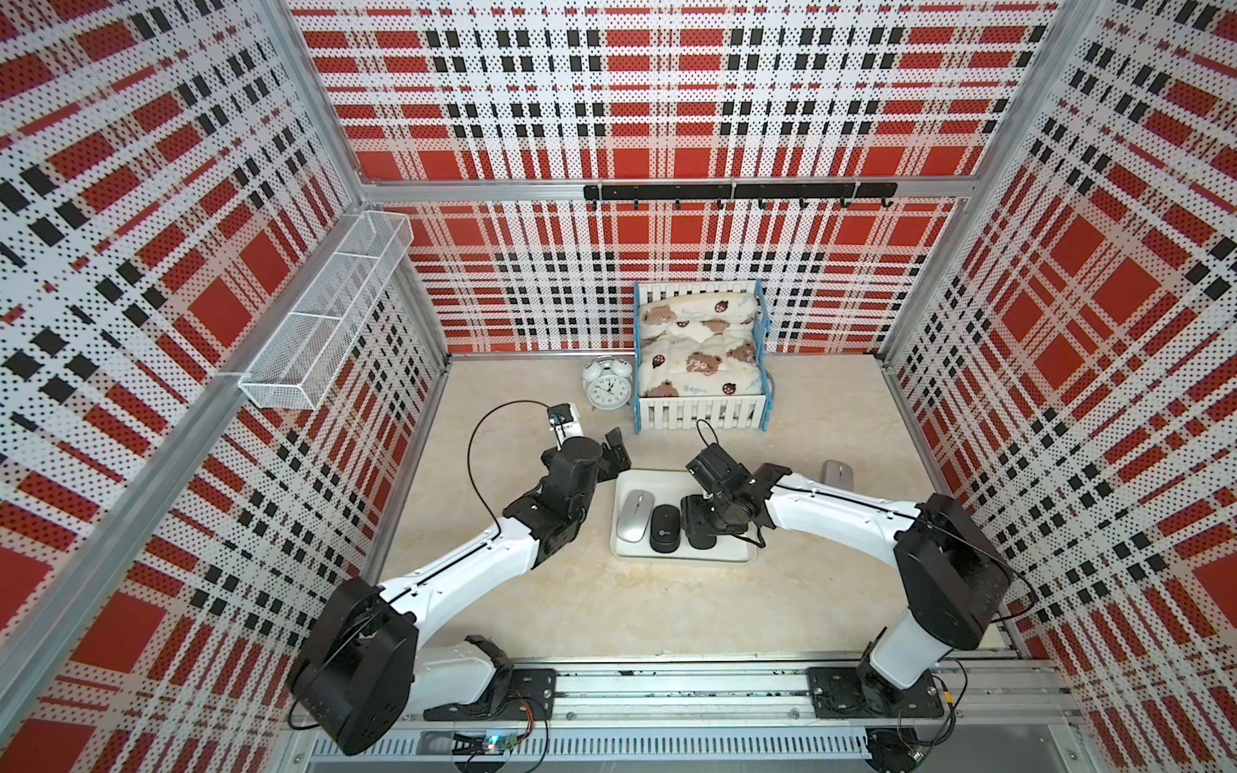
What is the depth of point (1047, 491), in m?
0.789
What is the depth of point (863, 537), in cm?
51.8
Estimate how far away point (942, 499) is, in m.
0.493
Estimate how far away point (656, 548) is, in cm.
89.7
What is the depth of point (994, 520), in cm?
90.7
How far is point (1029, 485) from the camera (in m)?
0.825
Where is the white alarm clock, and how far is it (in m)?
(609, 382), 1.063 m
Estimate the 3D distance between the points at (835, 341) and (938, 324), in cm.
24.0
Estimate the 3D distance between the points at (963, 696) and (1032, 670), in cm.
19.4
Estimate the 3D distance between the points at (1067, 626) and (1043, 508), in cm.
18.4
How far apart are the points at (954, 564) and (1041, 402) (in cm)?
49.4
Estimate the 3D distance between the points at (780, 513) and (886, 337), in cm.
83.0
